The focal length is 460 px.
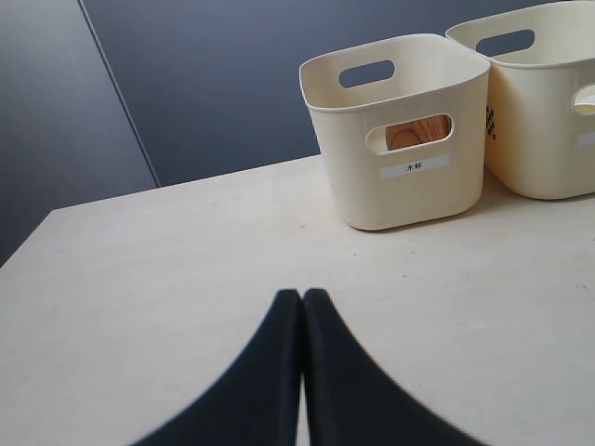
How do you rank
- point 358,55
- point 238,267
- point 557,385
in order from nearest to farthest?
point 557,385
point 238,267
point 358,55

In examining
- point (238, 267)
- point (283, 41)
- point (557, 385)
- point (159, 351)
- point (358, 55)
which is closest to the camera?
point (557, 385)

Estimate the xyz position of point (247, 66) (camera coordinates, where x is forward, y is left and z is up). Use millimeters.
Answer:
(992, 104, 294)

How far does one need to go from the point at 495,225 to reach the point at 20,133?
0.993 m

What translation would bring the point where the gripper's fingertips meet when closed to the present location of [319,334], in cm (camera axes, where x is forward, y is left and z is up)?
(-2.7, -0.3, 0.5)

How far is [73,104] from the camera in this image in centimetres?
100.8

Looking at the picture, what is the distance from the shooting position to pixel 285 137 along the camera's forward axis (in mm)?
1071

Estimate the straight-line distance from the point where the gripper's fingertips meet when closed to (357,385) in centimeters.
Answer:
4.7

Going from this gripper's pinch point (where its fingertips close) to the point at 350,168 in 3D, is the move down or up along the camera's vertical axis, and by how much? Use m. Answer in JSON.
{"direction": "up", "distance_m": 0.067}

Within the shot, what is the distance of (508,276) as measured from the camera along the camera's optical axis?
1.342 ft

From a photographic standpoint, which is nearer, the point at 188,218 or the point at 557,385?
the point at 557,385

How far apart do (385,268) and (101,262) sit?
36.0 cm

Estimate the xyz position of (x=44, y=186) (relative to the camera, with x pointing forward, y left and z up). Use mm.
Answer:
(1076, 586, 38)

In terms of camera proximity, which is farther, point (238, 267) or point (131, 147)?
point (131, 147)

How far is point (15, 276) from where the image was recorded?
59.5 cm

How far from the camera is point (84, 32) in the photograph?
3.124 ft

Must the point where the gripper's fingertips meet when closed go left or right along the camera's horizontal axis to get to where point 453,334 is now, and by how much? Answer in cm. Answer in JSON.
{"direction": "right", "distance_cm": 12.3}

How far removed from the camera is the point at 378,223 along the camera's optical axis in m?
0.503

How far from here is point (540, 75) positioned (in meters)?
0.429

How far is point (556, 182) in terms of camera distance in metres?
0.477

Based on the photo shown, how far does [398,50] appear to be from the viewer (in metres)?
0.628

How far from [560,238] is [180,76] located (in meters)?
0.812

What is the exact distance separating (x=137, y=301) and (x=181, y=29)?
2.162 ft

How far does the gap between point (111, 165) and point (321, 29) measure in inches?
22.43

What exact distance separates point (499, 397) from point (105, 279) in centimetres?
43.7

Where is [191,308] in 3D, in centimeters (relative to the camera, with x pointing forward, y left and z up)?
(46.6, 10.6, -10.7)

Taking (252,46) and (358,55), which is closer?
(358,55)
